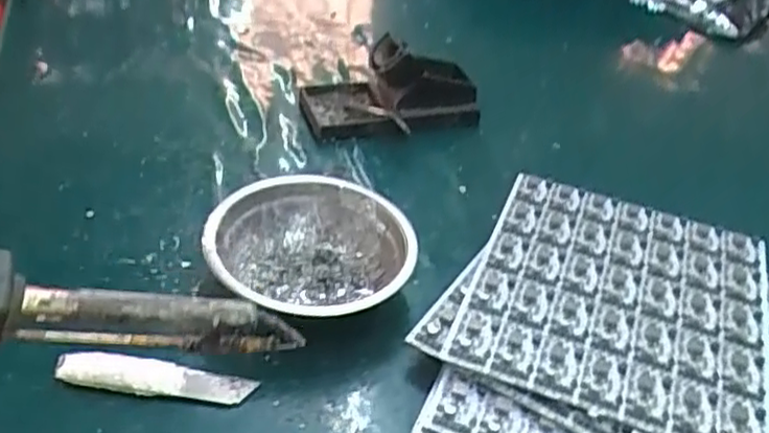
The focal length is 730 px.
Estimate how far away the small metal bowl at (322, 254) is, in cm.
46.7
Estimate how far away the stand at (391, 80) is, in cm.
62.1
